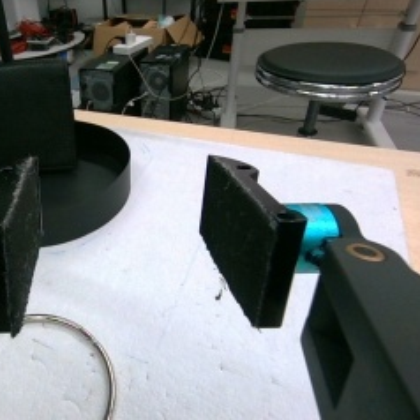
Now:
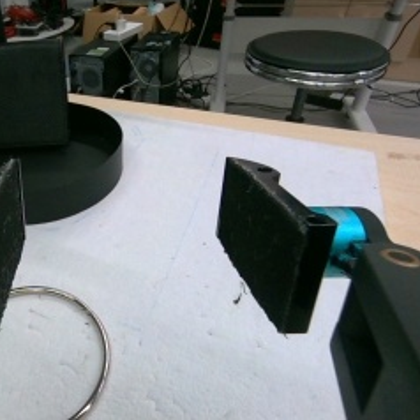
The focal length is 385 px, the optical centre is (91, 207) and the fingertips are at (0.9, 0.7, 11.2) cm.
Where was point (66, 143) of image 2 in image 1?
[74, 165]
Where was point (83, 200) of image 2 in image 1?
[90, 221]
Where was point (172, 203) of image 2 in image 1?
[181, 225]
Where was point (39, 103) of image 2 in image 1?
[45, 123]
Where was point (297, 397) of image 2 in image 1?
out of view
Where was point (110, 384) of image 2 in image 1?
out of view
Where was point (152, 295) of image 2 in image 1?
[160, 324]
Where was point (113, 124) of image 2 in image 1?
[121, 142]
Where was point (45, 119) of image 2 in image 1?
[51, 139]
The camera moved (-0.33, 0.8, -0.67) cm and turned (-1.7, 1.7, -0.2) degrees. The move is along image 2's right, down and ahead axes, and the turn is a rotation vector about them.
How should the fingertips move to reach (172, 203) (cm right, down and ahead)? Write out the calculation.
Same point in image 1: (181, 225)
Lens distortion: small
Corrected for the turn = (181, 225) rotated by (1.7, -1.7, 0.2) degrees = (169, 214)
Shift in y = 214 - 203 = 11 px
Pixels from centre = 214 - 207 = 7 px
Depth = (focal length · move down - pixels from centre · move ahead) / shift = (385 · 0.8 - 7 · (-0.67)) / 11 = (308 - (-4.69)) / 11 = 312.69 / 11 = 28.4 cm
Right of the camera = (x - centre x) · depth / focal length = (172 - 91) · 28.4 / 385 = 6.0 cm
Down from the camera = (y - centre y) · depth / focal length = (203 - 207) · 28.4 / 385 = -0.3 cm
Offset = (right, down, depth) - fingertips = (6.0, -0.3, 28.4) - (0.9, 0.7, 11.2) = (5.1, -1.0, 17.2) cm
Between the fingers? no
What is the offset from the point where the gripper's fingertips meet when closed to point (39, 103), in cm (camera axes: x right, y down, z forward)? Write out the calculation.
Same point in image 1: (45, 123)
Lens distortion: small
Corrected for the turn = (45, 123) rotated by (1.7, -1.7, 0.2) degrees = (33, 110)
Shift in y = 110 - 103 = 7 px, too small to triangulate
Depth by eye ≈ 35.3 cm
Right of the camera = (x - centre x) · depth / focal length = (39 - 91) · 35.3 / 385 = -4.8 cm
Down from the camera = (y - centre y) · depth / focal length = (103 - 207) · 35.3 / 385 = -9.5 cm
Offset = (right, down, depth) - fingertips = (-4.8, -9.5, 35.3) - (0.9, 0.7, 11.2) = (-5.7, -10.2, 24.1) cm
Between the fingers? no
